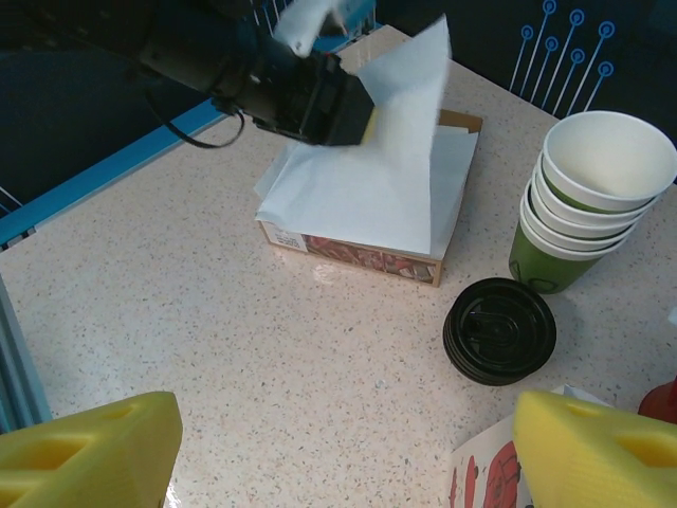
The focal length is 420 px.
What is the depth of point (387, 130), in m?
0.37
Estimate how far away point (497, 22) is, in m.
0.55
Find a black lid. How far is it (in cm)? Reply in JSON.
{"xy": [499, 325], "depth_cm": 37.8}
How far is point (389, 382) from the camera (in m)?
0.41
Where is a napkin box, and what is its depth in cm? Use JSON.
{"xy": [421, 269], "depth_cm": 42.9}
